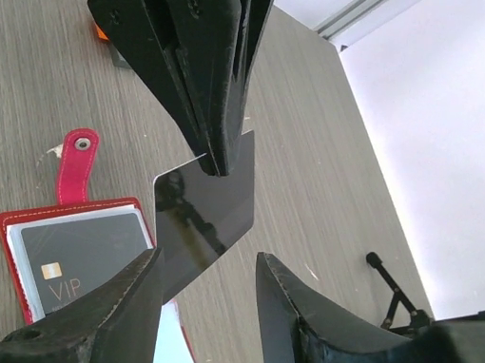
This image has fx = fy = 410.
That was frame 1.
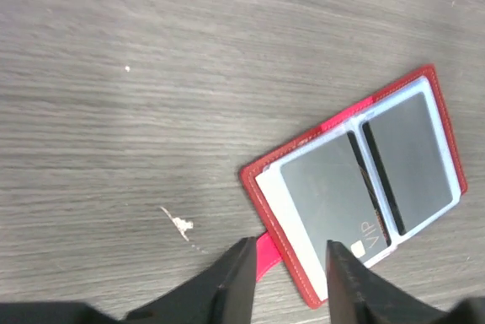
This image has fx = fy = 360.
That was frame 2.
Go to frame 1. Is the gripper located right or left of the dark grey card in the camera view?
right

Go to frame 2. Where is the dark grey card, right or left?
right

